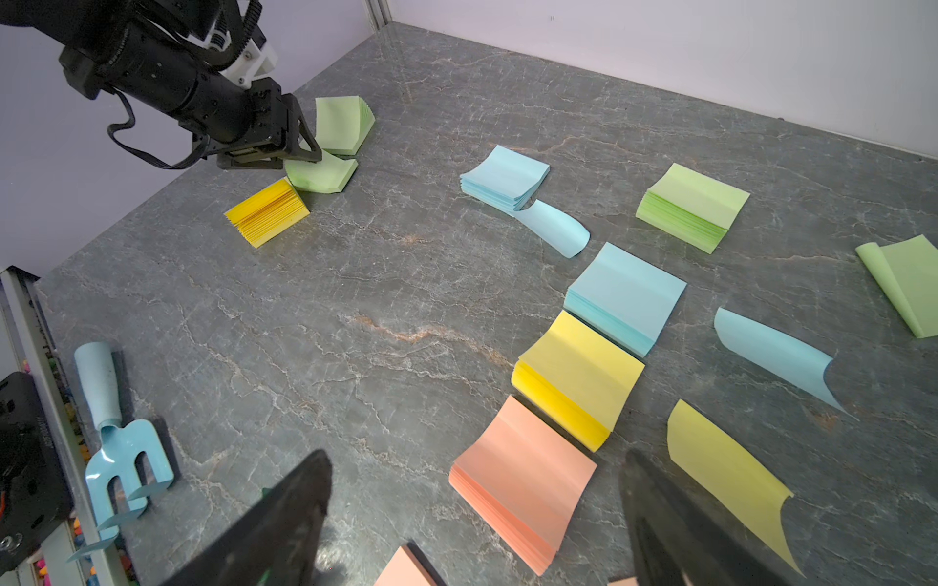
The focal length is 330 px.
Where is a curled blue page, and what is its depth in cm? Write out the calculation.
Pixel: (779, 352)
Endpoints: (774, 374), (794, 338)
Apparent span = √((794 - 774)² + (374 - 338)²) = 41 px
Actual span ≈ 3.1 cm
Depth = focal length · actual span / apparent span = 330 · 3.1 / 41 = 25.0 cm
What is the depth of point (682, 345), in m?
0.275
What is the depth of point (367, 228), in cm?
39.7
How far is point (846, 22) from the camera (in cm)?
31.2
